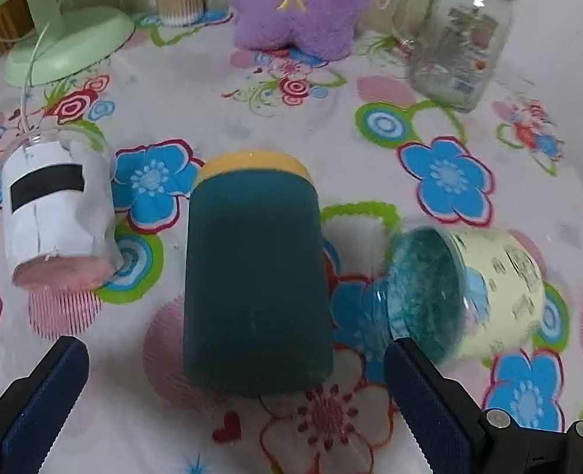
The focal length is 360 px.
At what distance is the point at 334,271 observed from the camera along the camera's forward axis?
207 millimetres

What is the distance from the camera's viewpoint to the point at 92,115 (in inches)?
10.42

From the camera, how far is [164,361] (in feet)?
0.555

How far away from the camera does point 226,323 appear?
0.435ft

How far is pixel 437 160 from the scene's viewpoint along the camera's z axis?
0.871 feet

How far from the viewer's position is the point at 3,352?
0.508 feet

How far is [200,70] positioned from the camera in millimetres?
305

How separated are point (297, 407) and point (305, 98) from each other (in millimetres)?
236

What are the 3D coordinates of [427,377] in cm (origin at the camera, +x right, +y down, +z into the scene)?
(3.9, 3.8, 9.0)

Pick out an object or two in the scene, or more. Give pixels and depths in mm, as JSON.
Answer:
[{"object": "floral bench", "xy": [179, 452], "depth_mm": 145}]

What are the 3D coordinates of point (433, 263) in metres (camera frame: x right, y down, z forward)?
(0.077, 0.014, 0.185)

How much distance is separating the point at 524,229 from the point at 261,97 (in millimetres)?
238

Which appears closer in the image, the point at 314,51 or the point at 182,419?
the point at 182,419

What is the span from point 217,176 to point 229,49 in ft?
0.755

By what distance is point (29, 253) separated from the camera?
130mm

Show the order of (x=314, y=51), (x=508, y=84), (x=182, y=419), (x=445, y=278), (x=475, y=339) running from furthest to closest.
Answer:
(x=508, y=84), (x=314, y=51), (x=445, y=278), (x=182, y=419), (x=475, y=339)

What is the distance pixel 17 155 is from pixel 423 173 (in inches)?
10.48

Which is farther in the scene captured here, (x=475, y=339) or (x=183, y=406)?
(x=183, y=406)
